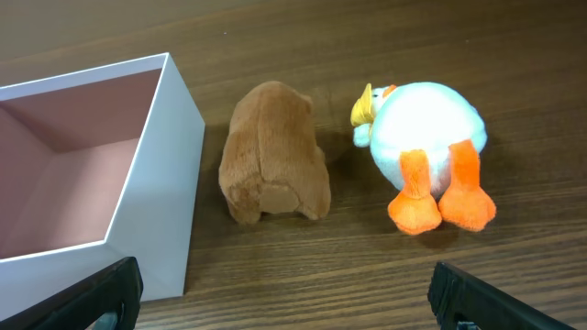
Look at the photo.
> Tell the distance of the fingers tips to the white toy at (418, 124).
~12.8 cm
